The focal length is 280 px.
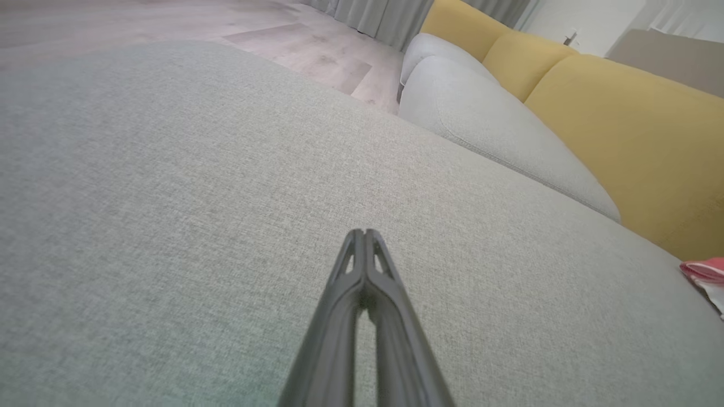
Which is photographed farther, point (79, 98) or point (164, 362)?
point (79, 98)

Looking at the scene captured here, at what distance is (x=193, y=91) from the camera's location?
243mm

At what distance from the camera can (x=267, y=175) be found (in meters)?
0.19

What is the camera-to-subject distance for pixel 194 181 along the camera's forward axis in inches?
6.68

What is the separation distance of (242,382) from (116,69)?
28.9 centimetres

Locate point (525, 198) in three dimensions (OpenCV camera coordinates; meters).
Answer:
(0.200, -0.022, 0.334)

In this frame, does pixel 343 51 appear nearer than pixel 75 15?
No

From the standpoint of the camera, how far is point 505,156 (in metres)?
0.60

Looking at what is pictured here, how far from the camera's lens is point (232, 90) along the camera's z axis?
26.8 centimetres

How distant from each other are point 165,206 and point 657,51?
6.360ft

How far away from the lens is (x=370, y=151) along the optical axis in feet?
0.88

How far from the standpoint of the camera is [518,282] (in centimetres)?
21.1

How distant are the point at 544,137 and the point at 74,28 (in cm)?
168.7

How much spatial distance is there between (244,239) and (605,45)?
2251 mm

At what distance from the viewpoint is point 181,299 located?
0.12 metres

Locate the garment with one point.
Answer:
(705, 271)

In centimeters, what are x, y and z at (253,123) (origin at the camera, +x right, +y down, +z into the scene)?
(-9.3, -7.9, 23.4)

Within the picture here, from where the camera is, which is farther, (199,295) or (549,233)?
(549,233)
